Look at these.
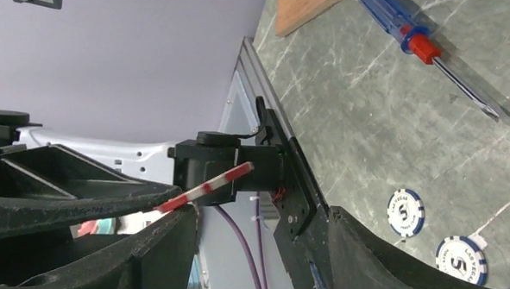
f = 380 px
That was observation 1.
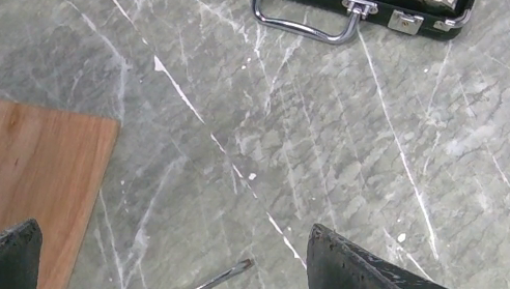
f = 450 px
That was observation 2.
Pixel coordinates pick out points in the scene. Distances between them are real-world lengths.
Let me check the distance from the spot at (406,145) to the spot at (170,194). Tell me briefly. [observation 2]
~0.228 m

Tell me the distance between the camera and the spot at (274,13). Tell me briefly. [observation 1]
The depth is 0.592 m.

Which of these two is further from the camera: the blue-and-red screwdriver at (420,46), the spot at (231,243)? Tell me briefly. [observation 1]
The spot at (231,243), I'd say.

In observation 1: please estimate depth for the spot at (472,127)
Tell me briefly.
Estimated at 0.254 m.

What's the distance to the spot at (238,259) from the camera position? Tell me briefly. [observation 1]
Looks like 0.685 m.

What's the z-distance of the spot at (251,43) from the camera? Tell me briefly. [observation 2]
It's 0.493 m away.

